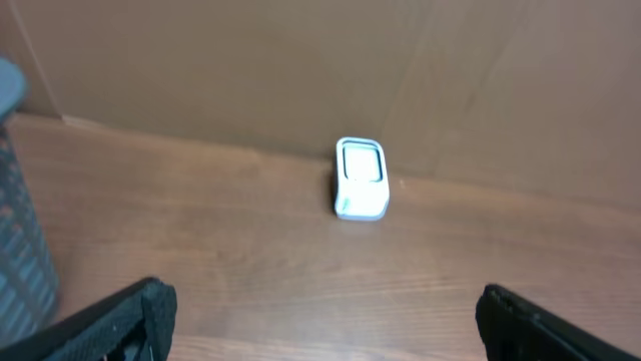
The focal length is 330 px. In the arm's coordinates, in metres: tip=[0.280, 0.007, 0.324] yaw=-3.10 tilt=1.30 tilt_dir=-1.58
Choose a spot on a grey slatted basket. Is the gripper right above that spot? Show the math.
Grey slatted basket: at (27, 272)
Going straight down, the gripper lands: below the picture
Gap right in the picture ≈ -0.229 m
Gap up in the picture ≈ 0.116 m
Picture right, in the arm's axes = (cos(yaw), sin(yaw)) = (cos(-3.10), sin(-3.10)) = (-0.999, -0.042)
Picture up, in the arm's axes = (-sin(yaw), cos(yaw)) = (0.042, -0.999)
Move = gap right × picture right + gap up × picture up = -0.229 × (-0.999, -0.042) + 0.116 × (0.042, -0.999) = (0.234, -0.106) m
New position = tip + move = (0.280, 0.007) + (0.234, -0.106) = (0.514, -0.099) m
Distance to move = √(0.234² + (-0.106)²) = 0.257 m
Lined up (within 0.02 m)? 0.257 ≥ 0.02, so no
